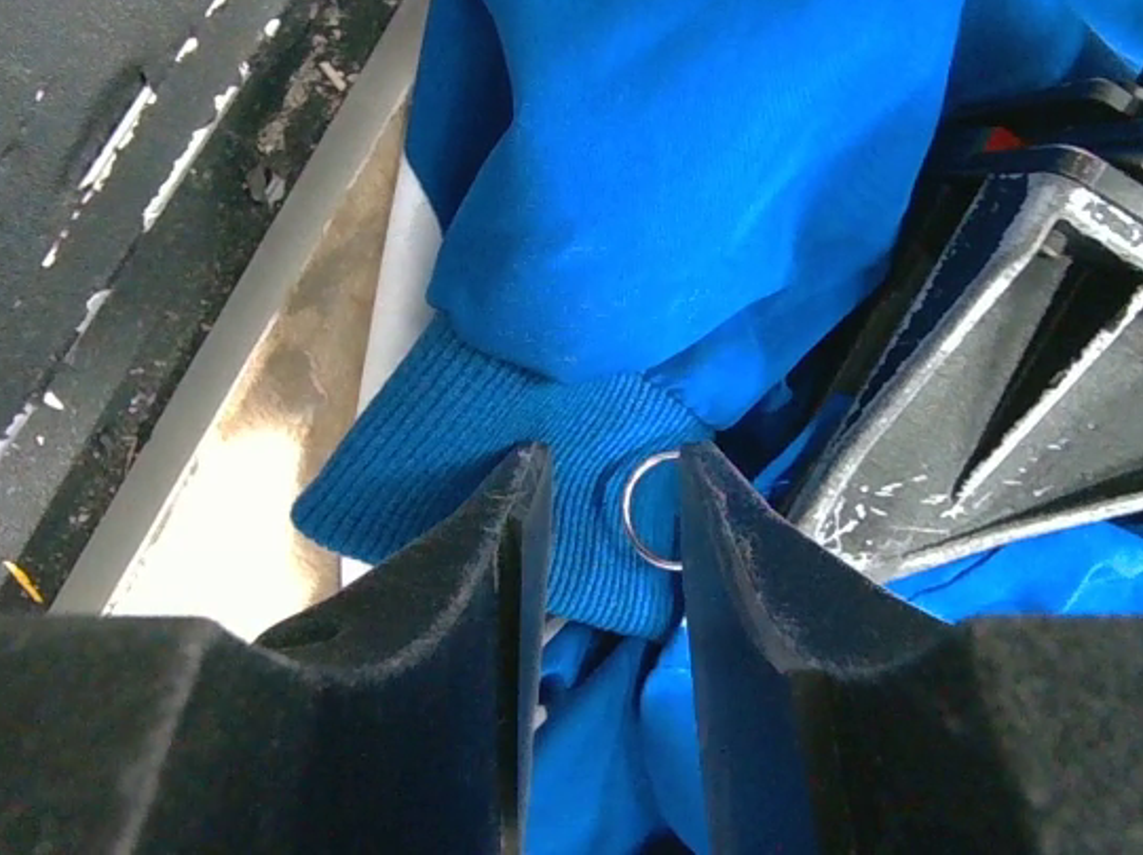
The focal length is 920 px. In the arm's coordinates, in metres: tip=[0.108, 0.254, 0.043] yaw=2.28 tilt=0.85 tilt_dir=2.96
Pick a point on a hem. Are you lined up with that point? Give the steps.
Hem: pixel (440, 454)
Spot straight below the gripper: (606, 453)
Gap right in the picture ≈ -0.026 m
Gap up in the picture ≈ 0.007 m
Picture right, in the arm's axes = (cos(yaw), sin(yaw)) = (cos(2.28), sin(2.28)) = (-0.651, 0.759)
Picture up, in the arm's axes = (-sin(yaw), cos(yaw)) = (-0.759, -0.651)
Move = gap right × picture right + gap up × picture up = -0.026 × (-0.651, 0.759) + 0.007 × (-0.759, -0.651) = (0.012, -0.024) m
Target = tip + move = (0.108, 0.254) + (0.012, -0.024) = (0.120, 0.230) m
Distance to move = √(0.012² + (-0.024)²) = 0.027 m
Lined up (within 0.02 m)? 0.027 ≥ 0.02, so no
